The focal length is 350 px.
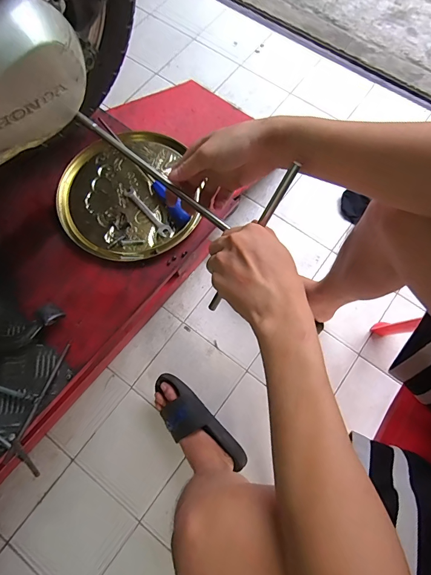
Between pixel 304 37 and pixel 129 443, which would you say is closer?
pixel 129 443

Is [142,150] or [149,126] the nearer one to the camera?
[142,150]

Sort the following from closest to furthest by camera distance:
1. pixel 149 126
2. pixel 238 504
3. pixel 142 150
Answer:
pixel 238 504
pixel 142 150
pixel 149 126

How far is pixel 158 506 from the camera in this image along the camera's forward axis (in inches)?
29.93

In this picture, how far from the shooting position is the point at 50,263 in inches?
23.30

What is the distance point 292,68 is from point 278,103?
0.446ft

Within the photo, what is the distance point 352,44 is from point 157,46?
0.699 m

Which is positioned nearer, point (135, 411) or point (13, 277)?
point (13, 277)

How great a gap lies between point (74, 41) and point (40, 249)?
340 mm

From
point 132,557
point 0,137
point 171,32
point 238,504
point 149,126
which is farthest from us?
point 171,32

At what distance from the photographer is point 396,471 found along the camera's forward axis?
0.379 meters

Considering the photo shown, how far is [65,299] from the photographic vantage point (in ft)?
1.818

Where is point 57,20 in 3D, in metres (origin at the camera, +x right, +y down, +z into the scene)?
(-0.162, -0.274, 0.354)

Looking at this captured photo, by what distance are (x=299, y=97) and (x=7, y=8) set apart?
3.257 ft

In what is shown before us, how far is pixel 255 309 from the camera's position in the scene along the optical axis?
0.313 metres

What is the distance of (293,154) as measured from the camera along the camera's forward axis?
0.364 meters

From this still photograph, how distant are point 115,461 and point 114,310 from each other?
1.440 ft

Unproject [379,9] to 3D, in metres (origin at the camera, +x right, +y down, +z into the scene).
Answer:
(0.616, -1.046, 1.299)

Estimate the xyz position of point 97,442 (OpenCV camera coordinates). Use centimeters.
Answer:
(-27.5, 36.0, 80.1)

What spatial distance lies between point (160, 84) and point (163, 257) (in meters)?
0.836

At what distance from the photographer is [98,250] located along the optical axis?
0.585 m

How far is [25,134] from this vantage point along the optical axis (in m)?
0.374

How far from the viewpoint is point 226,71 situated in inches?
45.14
